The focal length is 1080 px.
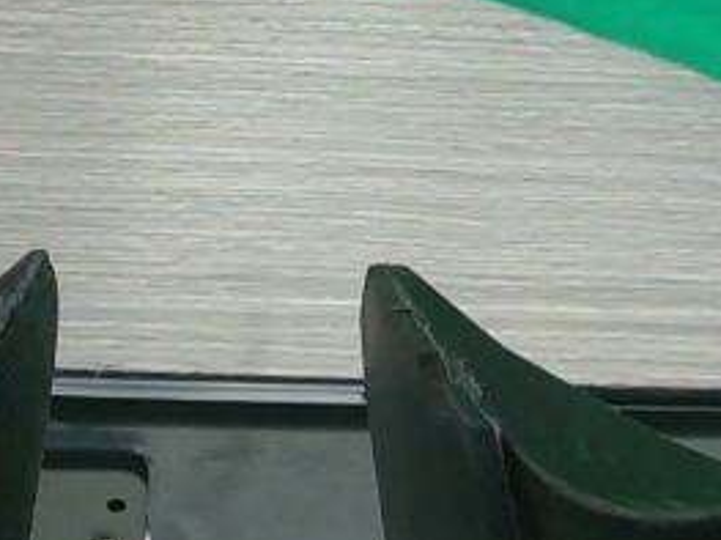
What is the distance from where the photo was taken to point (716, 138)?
0.995ft

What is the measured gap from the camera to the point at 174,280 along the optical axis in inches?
12.04

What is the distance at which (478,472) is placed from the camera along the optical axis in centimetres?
8.7

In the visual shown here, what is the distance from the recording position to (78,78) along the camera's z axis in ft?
0.87

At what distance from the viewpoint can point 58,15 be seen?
0.25 m

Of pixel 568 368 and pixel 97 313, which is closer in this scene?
pixel 97 313

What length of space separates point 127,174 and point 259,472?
0.387 ft

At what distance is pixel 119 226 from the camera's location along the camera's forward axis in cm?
29.2

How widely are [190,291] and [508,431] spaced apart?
22.8 cm

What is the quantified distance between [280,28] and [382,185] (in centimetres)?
5.5

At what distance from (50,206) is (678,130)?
0.563 ft

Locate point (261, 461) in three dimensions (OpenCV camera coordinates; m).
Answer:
(-0.032, 0.060, 0.351)

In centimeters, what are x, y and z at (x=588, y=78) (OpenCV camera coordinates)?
(5.9, -5.1, 28.6)

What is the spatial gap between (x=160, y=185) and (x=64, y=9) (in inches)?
2.19

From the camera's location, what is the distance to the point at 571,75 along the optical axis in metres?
0.28

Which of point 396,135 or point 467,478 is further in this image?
point 396,135

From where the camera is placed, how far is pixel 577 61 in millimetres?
283

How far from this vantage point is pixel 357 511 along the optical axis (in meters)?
0.37

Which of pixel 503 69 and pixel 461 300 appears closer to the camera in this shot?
pixel 503 69

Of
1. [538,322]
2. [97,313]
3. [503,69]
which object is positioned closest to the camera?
[503,69]

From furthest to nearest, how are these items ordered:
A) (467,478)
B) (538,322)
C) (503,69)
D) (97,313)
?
1. (538,322)
2. (97,313)
3. (503,69)
4. (467,478)

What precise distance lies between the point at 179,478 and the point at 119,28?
155 mm

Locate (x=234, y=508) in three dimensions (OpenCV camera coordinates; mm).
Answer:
(-42, 77, 360)
